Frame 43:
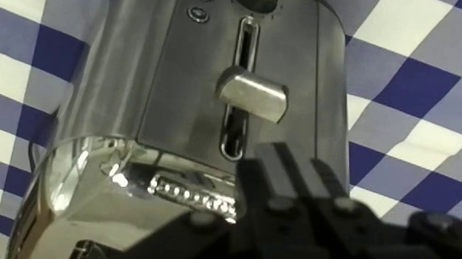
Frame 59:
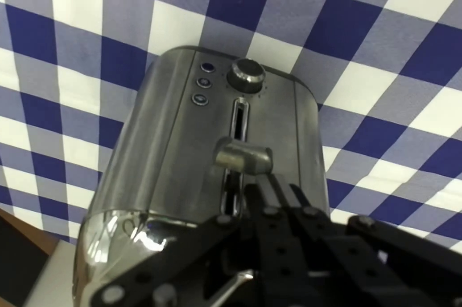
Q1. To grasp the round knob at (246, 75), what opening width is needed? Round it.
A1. 1 inch

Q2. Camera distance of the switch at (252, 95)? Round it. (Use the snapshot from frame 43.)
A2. 9 inches

